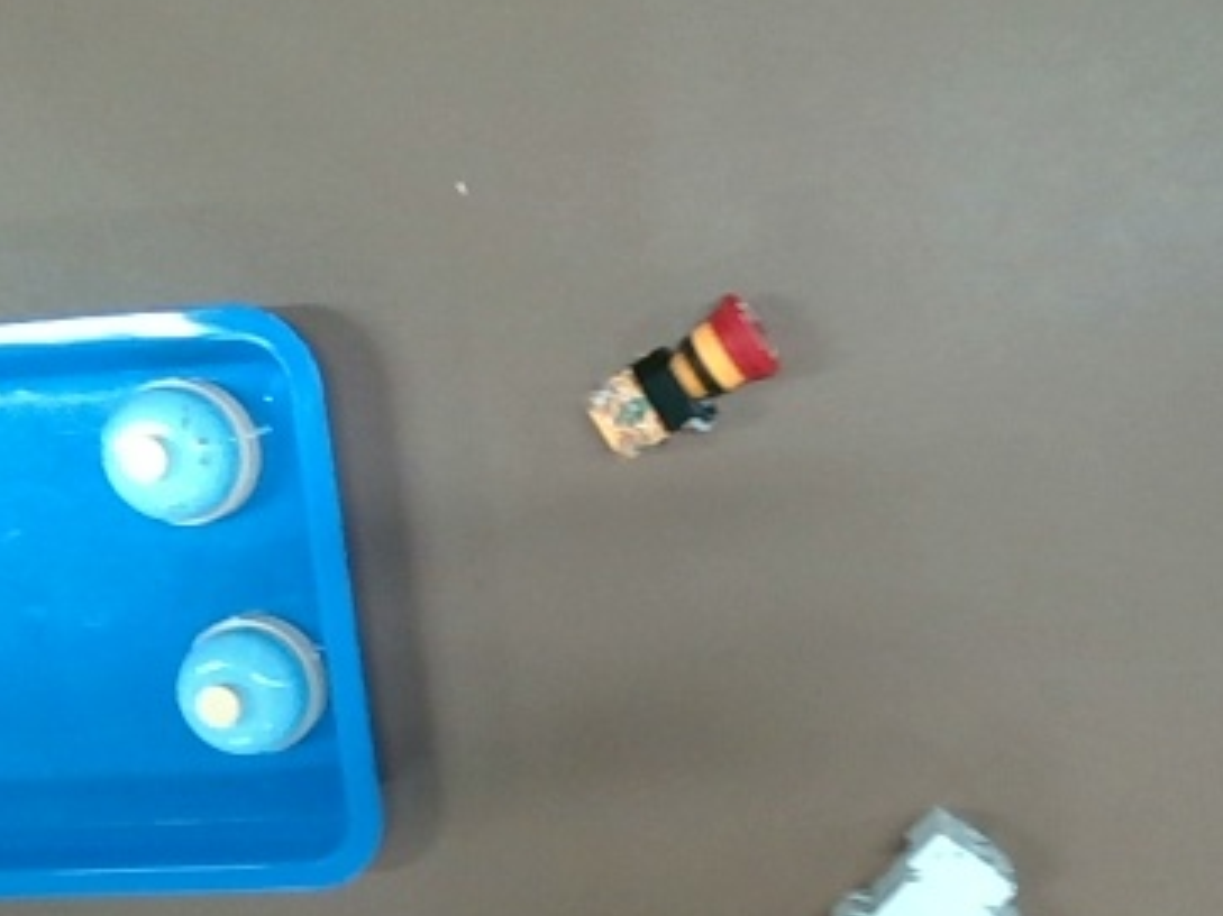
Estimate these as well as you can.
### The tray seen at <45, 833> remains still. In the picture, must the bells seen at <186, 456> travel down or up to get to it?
down

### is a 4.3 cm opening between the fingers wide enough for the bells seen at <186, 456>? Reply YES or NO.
NO.

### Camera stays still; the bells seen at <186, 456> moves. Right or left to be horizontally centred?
right

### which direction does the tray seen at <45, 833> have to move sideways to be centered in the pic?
right

